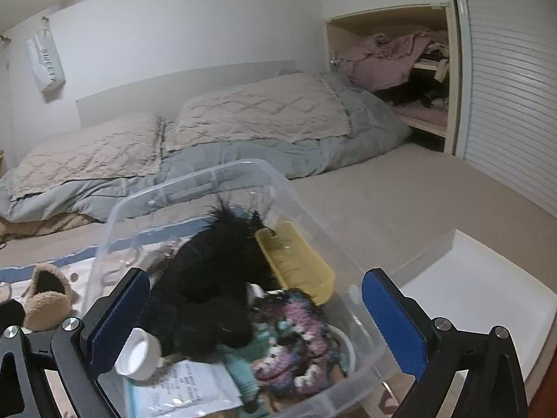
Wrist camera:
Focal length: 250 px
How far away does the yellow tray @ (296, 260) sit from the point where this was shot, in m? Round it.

Approx. 0.28 metres

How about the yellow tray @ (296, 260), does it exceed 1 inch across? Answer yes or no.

Yes

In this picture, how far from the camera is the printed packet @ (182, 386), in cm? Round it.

Approx. 16 centimetres

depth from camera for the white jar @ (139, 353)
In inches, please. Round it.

Approx. 7 inches

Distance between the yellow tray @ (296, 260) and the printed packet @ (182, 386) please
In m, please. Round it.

Approx. 0.18 metres

